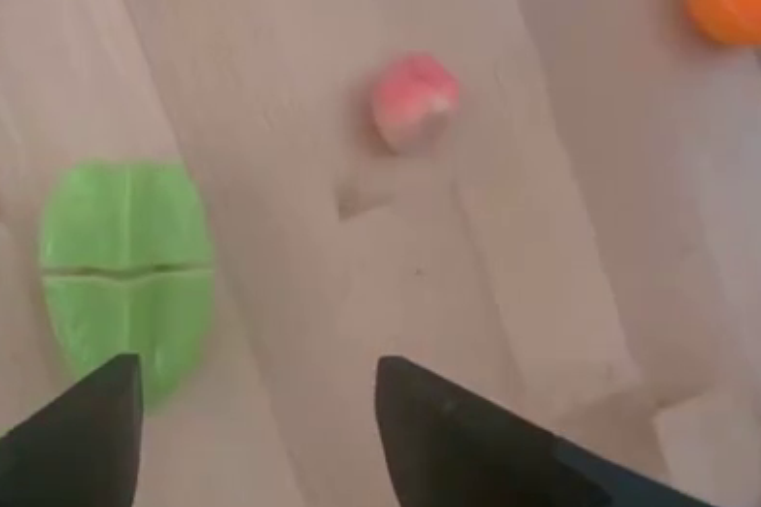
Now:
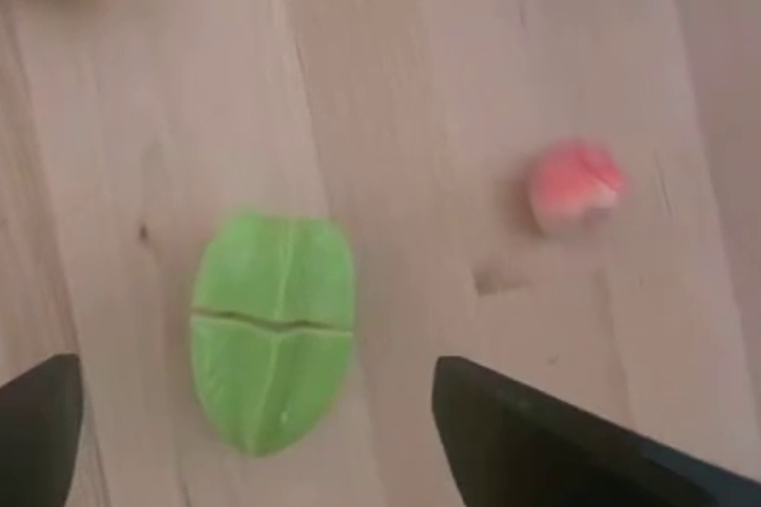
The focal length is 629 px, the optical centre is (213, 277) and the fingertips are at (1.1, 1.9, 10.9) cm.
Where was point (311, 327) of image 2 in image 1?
[168, 271]
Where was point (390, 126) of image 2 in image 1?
[228, 62]
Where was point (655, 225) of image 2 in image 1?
[496, 130]
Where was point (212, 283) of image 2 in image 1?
[57, 242]
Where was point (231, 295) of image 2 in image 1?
[77, 250]
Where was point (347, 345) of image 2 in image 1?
[209, 283]
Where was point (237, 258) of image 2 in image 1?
[78, 213]
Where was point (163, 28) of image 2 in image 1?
out of view
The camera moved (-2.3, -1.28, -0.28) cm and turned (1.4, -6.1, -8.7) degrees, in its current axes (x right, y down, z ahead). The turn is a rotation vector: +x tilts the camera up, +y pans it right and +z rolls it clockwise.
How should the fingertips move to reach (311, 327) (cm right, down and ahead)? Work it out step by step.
Same point in image 1: (168, 271)
Lens distortion: small
Without the rotation = (168, 271) rotated by (-1.4, 6.1, 8.7) degrees = (235, 285)
Shift in x = 235 - 311 = -76 px
Pixels from centre = 235 - 213 = 22 px
Depth = (focal length * move right - pixels from centre * move ahead) / shift = (629 * (-2.3) - 22 * (-0.28)) / (-76) = (-1446.7 - (-6.16)) / (-76) = -1440.54 / (-76) = 19.0 cm
Right of the camera = (x - centre x) * depth / focal length = (311 - 213) * 19.0 / 629 = 3.0 cm
Down from the camera = (y - centre y) * depth / focal length = (327 - 277) * 19.0 / 629 = 1.5 cm
Offset = (right, down, depth) - fingertips = (3.0, 1.5, 19.0) - (1.1, 1.9, 10.9) = (1.9, -0.4, 8.1) cm
Between the fingers? no
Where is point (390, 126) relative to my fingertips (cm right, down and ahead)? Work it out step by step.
Same point in image 1: (228, 62)
Lens distortion: small
Without the rotation = (228, 62) rotated by (-1.4, 6.1, 8.7) degrees = (326, 87)
Shift in x = 326 - 390 = -64 px
Pixels from centre = 326 - 213 = 113 px
Depth = (focal length * move right - pixels from centre * move ahead) / shift = (629 * (-2.3) - 113 * (-0.28)) / (-64) = (-1446.7 - (-31.64)) / (-64) = -1415.06 / (-64) = 22.1 cm
Right of the camera = (x - centre x) * depth / focal length = (390 - 213) * 22.1 / 629 = 6.2 cm
Down from the camera = (y - centre y) * depth / focal length = (126 - 277) * 22.1 / 629 = -5.3 cm
Offset = (right, down, depth) - fingertips = (6.2, -5.3, 22.1) - (1.1, 1.9, 10.9) = (5.1, -7.2, 11.2) cm
Between the fingers? no
